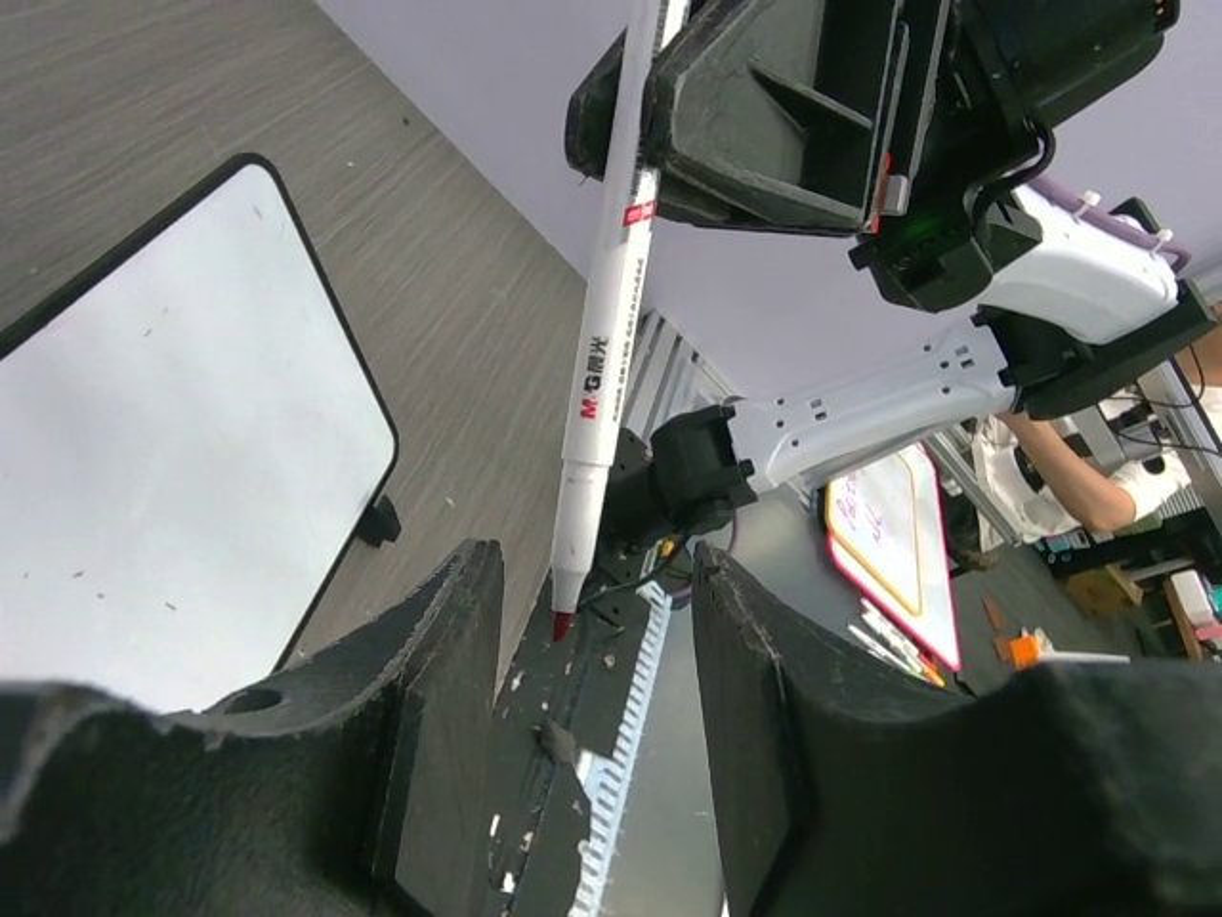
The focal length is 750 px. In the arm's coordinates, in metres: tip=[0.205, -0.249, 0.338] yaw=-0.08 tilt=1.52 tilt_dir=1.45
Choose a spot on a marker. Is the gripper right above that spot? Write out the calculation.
Marker: pixel (631, 186)
Going straight down, the gripper lands at: (145, 811)
Error right in the picture ≈ -0.029 m, after correcting for the viewing angle (in raw pixels, the point is right of the landing spot)
Error up in the picture ≈ 0.047 m
Picture right, in the arm's axes = (cos(yaw), sin(yaw)) = (cos(-0.08), sin(-0.08)) = (0.997, -0.080)
Picture up, in the arm's axes = (-sin(yaw), cos(yaw)) = (0.080, 0.997)
Move = error right × picture right + error up × picture up = -0.029 × (0.997, -0.080) + 0.047 × (0.080, 0.997) = (-0.025, 0.049) m
Goal = tip + move = (0.205, -0.249) + (-0.025, 0.049) = (0.180, -0.200) m
Distance to move = √((-0.025)² + 0.049²) = 0.055 m
Lined up (within 0.02 m)? 0.055 ≥ 0.02, so no
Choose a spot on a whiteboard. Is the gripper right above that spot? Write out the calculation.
Whiteboard: pixel (197, 430)
Going straight down, the gripper lands at: (145, 811)
Error right in the picture ≈ -0.051 m, after correcting for the viewing angle (in raw pixels, the point is right of the landing spot)
Error up in the picture ≈ 0.136 m
Picture right, in the arm's axes = (cos(yaw), sin(yaw)) = (cos(-0.08), sin(-0.08)) = (0.997, -0.080)
Picture up, in the arm's axes = (-sin(yaw), cos(yaw)) = (0.080, 0.997)
Move = error right × picture right + error up × picture up = -0.051 × (0.997, -0.080) + 0.136 × (0.080, 0.997) = (-0.040, 0.140) m
Goal = tip + move = (0.205, -0.249) + (-0.040, 0.140) = (0.165, -0.109) m
Distance to move = √((-0.040)² + 0.140²) = 0.146 m
Lined up (within 0.02 m)? 0.146 ≥ 0.02, so no
